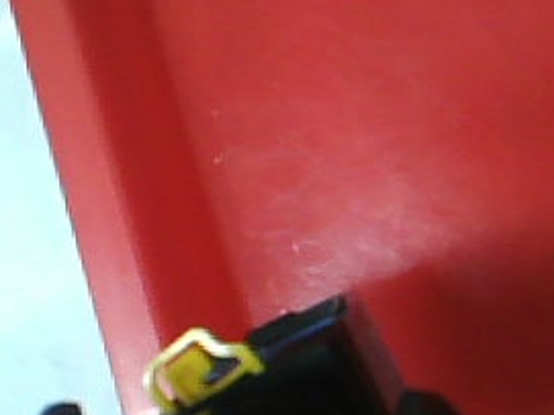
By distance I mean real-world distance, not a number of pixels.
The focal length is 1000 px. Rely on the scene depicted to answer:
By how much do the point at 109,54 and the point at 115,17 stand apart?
1.1 cm

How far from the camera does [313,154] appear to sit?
23.5 centimetres

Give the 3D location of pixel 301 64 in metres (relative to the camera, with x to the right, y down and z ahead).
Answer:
(0.006, -0.034, 0.237)

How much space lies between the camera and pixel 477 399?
223 millimetres

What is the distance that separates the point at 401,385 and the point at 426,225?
36mm

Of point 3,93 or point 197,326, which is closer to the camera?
point 197,326

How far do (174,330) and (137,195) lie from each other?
3.0cm

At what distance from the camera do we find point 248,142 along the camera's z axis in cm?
23.8

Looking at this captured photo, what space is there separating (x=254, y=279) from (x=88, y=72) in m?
0.061

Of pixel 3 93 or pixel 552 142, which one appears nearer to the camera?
pixel 552 142

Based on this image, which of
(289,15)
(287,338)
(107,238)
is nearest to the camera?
(287,338)

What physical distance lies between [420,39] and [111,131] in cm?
7.4

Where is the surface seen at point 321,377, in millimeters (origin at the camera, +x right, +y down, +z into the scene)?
(5, 19, 115)

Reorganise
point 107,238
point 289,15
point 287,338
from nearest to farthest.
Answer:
point 287,338
point 107,238
point 289,15

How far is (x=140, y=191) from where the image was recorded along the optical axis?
0.218 metres

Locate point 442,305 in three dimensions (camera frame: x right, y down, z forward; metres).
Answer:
(0.037, 0.022, 0.227)

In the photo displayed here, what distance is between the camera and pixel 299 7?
0.239m

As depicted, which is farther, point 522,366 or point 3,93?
point 3,93

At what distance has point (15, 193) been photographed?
24.9 cm

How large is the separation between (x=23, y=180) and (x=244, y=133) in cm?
5.8

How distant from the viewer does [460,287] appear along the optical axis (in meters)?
0.226

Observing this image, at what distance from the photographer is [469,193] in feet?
0.747

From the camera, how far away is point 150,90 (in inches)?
9.21
